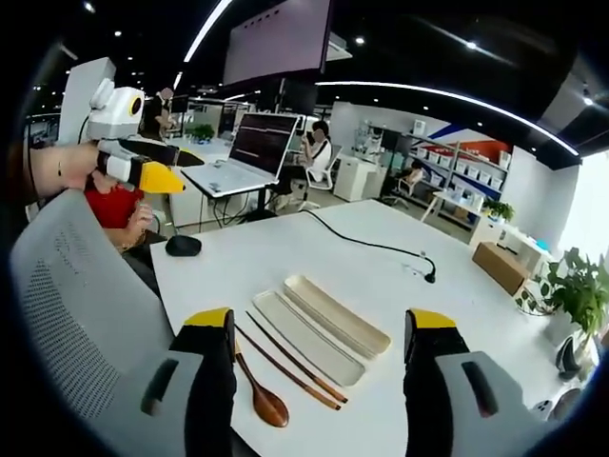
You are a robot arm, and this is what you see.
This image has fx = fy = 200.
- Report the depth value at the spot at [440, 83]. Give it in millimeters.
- about 2797 millimeters
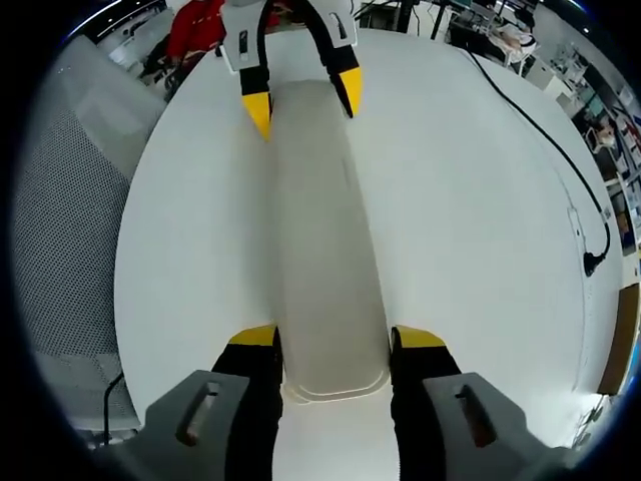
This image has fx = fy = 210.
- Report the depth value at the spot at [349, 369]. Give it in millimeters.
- about 87 millimeters
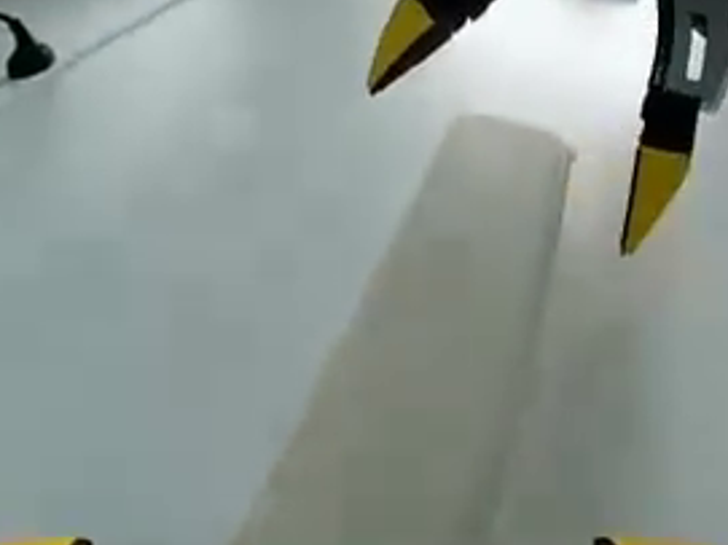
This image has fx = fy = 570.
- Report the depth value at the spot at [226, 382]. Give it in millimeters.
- about 181 millimeters
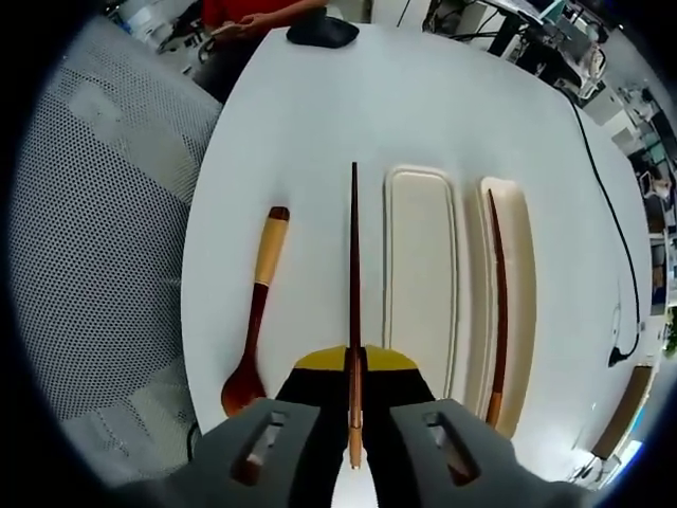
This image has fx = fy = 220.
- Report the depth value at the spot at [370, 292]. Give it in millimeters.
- about 150 millimeters
